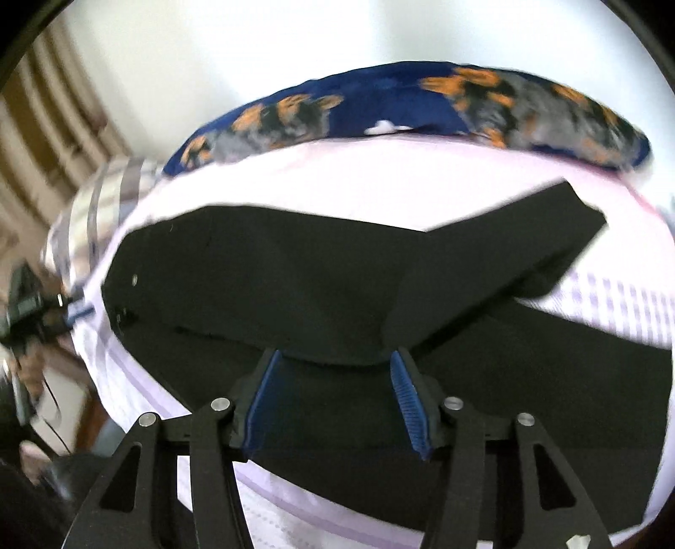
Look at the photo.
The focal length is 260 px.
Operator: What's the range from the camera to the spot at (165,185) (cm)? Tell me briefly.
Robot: The estimated depth of the spot at (165,185) from the camera is 55.8 cm.
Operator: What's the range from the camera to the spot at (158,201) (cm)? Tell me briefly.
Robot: The estimated depth of the spot at (158,201) from the camera is 48.0 cm.
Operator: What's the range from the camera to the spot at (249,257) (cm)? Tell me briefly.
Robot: The estimated depth of the spot at (249,257) from the camera is 25.7 cm.
